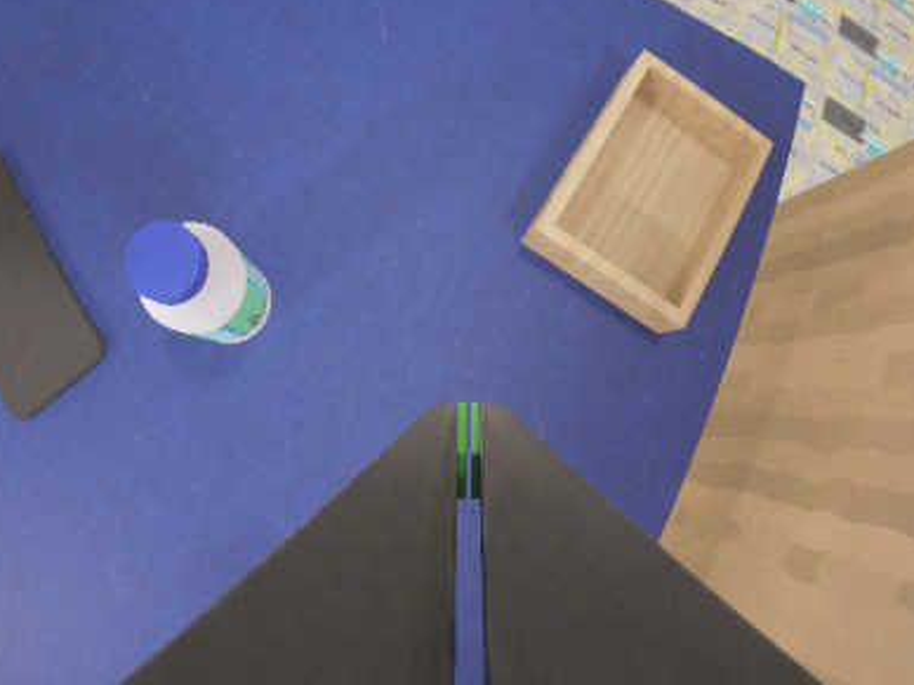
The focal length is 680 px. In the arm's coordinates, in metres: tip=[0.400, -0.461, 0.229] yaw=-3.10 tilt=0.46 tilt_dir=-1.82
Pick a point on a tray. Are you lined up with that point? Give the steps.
Tray: at (651, 196)
Spot straight below the gripper: (405, 395)
Gap right in the image: about 0.142 m
Gap up in the image: about 0.114 m
Image right, in the arm's axes = (cos(yaw), sin(yaw)) = (cos(-3.10), sin(-3.10)) = (-0.999, -0.042)
Image up, in the arm's axes = (-sin(yaw), cos(yaw)) = (0.042, -0.999)
Move = gap right * image right + gap up * image up = 0.142 * (-0.999, -0.042) + 0.114 * (0.042, -0.999) = (-0.137, -0.120) m
Goal = tip + move = (0.400, -0.461) + (-0.137, -0.120) = (0.263, -0.581) m
Distance to move = sqrt((-0.137)^2 + (-0.120)^2) = 0.182 m
Lined up (within 0.02 m)? 0.182 >= 0.02, so no
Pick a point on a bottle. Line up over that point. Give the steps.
Bottle: at (196, 281)
Spot straight below the gripper: (405, 395)
Gap right in the image: about -0.082 m
Gap up in the image: about 0.041 m
Image right, in the arm's axes = (cos(yaw), sin(yaw)) = (cos(-3.10), sin(-3.10)) = (-0.999, -0.042)
Image up, in the arm's axes = (-sin(yaw), cos(yaw)) = (0.042, -0.999)
Move = gap right * image right + gap up * image up = -0.082 * (-0.999, -0.042) + 0.041 * (0.042, -0.999) = (0.084, -0.038) m
Goal = tip + move = (0.400, -0.461) + (0.084, -0.038) = (0.484, -0.499) m
Distance to move = sqrt(0.084^2 + (-0.038)^2) = 0.092 m
Lined up before moving (within 0.02 m)? 0.092 >= 0.02, so no
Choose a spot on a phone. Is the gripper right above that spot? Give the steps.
Phone: at (8, 288)
Spot straight below the gripper: (405, 395)
Gap right in the image: about -0.229 m
Gap up in the image: about 0.051 m
Image right, in the arm's axes = (cos(yaw), sin(yaw)) = (cos(-3.10), sin(-3.10)) = (-0.999, -0.042)
Image up, in the arm's axes = (-sin(yaw), cos(yaw)) = (0.042, -0.999)
Move = gap right * image right + gap up * image up = -0.229 * (-0.999, -0.042) + 0.051 * (0.042, -0.999) = (0.231, -0.041) m
Goal = tip + move = (0.400, -0.461) + (0.231, -0.041) = (0.631, -0.502) m
Distance to move = sqrt(0.231^2 + (-0.041)^2) = 0.235 m
Lined up (within 0.02 m)? 0.235 >= 0.02, so no
